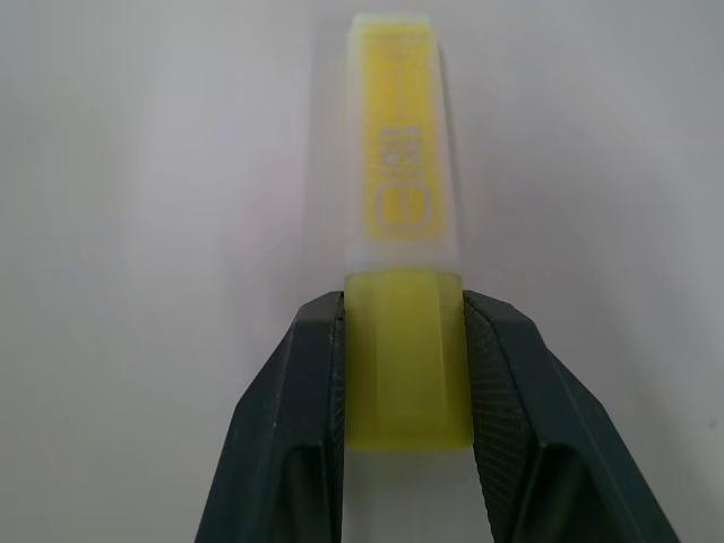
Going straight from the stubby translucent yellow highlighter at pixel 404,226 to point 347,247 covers twelve millimetres.
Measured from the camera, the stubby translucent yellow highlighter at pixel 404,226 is ninety-three millimetres away.
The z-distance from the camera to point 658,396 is ninety-six millimetres.
